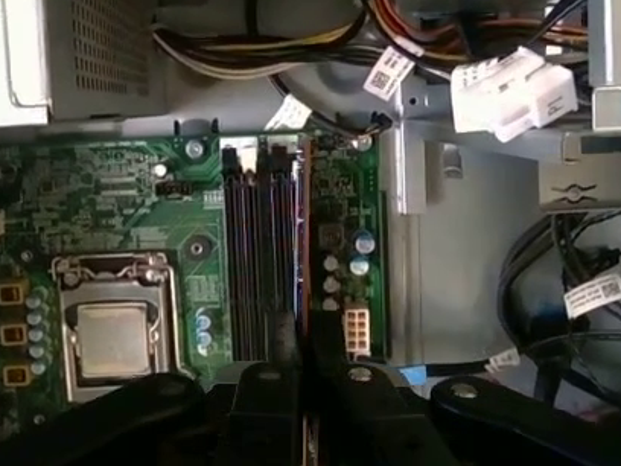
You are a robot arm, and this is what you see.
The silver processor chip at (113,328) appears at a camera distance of 261 millimetres.
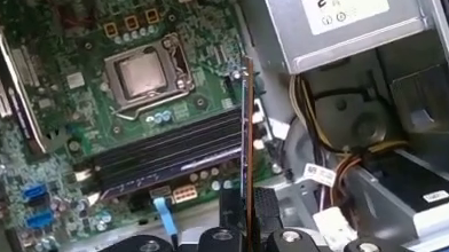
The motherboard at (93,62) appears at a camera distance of 384 millimetres.
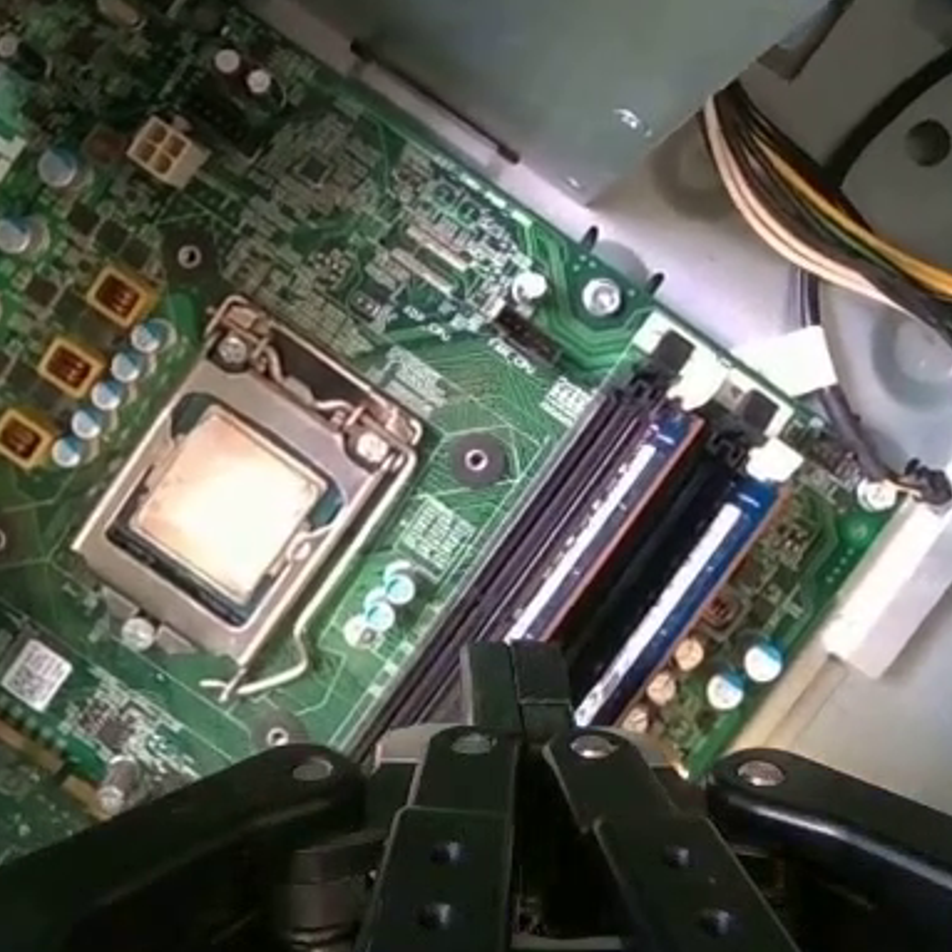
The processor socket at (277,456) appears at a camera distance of 207 millimetres.
